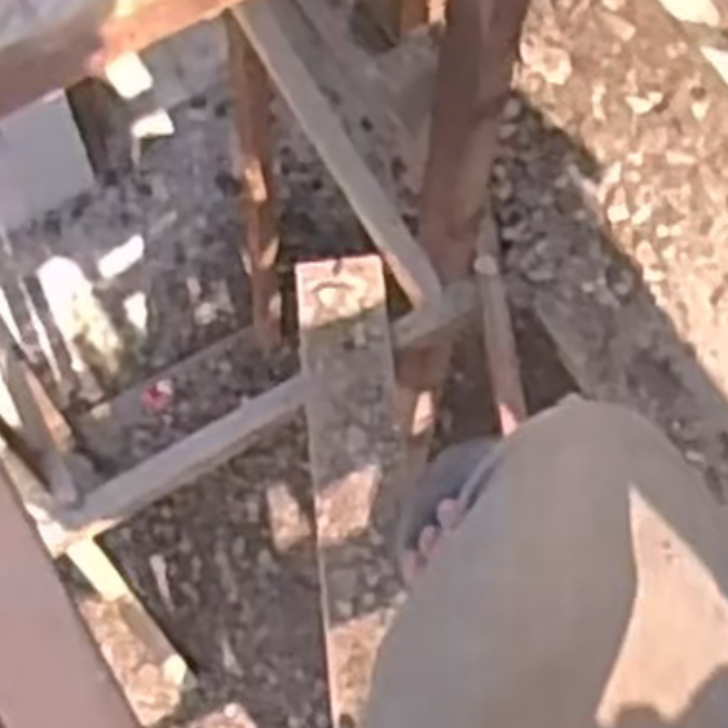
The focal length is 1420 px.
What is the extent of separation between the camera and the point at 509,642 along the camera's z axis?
53.6 centimetres

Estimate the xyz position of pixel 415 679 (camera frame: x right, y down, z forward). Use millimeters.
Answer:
(19, 117, 544)

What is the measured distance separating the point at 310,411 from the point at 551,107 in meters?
0.505

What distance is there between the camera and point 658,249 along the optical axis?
1842mm

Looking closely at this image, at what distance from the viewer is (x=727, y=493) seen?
5.781 ft

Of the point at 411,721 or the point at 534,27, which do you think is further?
the point at 534,27

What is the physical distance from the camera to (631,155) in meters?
1.866

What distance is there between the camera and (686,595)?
1.833ft

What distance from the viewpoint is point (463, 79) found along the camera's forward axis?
56.36 inches

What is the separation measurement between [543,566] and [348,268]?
4.432ft

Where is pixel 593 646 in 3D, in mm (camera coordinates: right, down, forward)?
(85, 105, 544)

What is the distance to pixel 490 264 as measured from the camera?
1.810 m

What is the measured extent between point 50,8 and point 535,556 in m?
0.386

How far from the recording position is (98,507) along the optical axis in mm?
1812

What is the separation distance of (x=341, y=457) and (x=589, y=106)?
566 mm

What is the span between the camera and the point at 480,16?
130.5 centimetres

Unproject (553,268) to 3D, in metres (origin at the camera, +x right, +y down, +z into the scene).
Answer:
(0.244, -0.124, 1.845)

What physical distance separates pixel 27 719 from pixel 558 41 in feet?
4.760

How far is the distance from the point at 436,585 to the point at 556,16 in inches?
55.49
